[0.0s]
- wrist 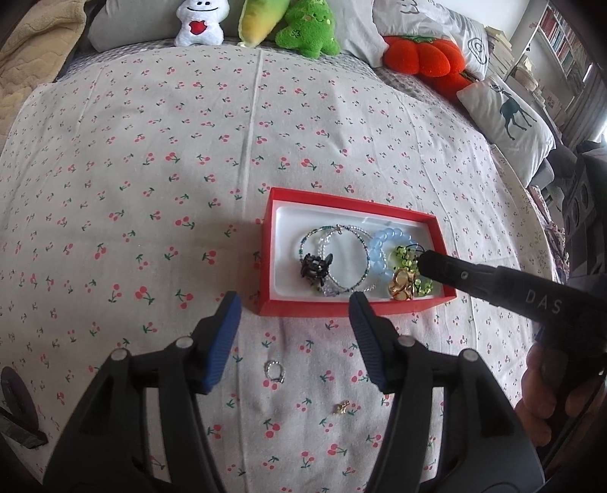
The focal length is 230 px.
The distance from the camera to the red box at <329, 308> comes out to 6.4 inches.
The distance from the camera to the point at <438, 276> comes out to 5.0 inches.
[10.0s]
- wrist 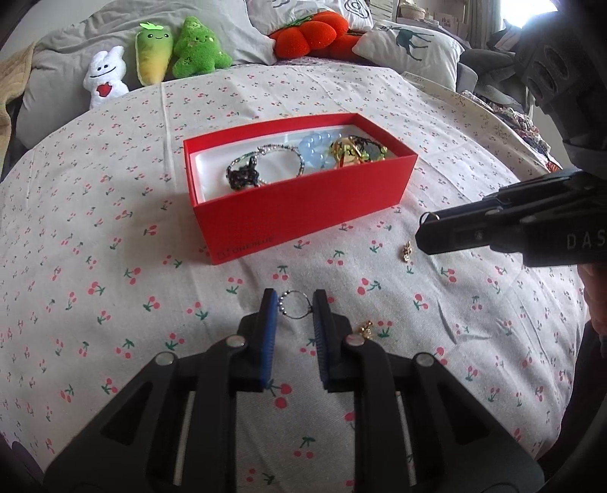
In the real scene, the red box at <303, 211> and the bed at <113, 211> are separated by 7.1 inches, point to point.
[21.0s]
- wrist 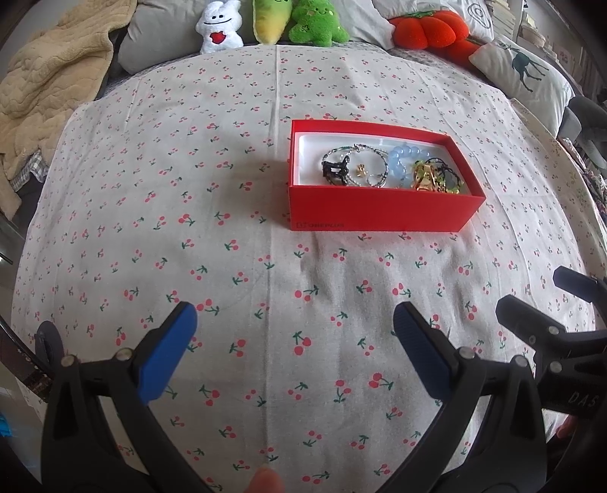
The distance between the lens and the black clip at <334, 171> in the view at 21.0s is 7.2 inches.
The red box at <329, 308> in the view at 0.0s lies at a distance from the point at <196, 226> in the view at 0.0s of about 5.3 inches.
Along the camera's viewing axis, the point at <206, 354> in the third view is 5.8 inches out.
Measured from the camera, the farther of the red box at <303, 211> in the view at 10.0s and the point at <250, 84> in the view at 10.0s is the point at <250, 84> in the view at 10.0s.
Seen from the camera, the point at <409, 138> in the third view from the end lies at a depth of 14.0 inches.
